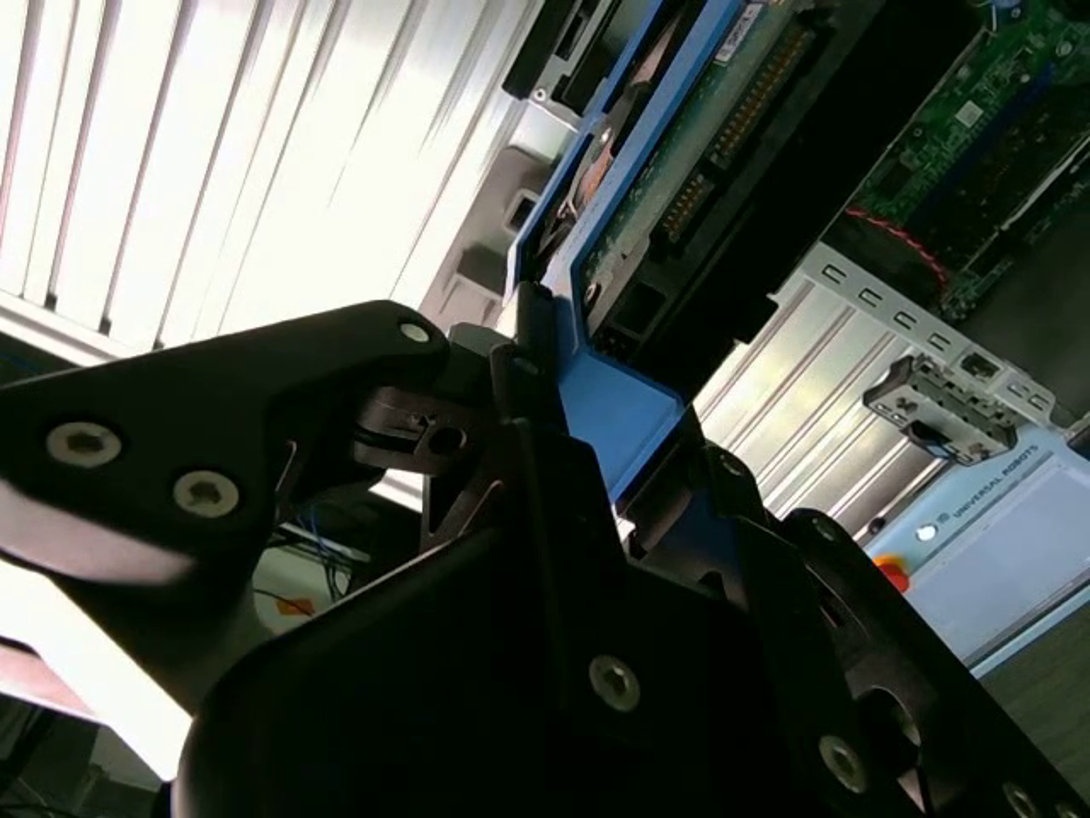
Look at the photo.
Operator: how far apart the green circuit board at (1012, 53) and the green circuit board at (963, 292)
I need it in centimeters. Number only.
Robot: 14.9
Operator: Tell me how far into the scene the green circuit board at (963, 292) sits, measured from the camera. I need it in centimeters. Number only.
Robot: 46.6
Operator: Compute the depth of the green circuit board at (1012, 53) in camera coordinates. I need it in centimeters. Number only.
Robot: 39.0
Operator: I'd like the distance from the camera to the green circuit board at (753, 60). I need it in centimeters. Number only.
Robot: 12.0
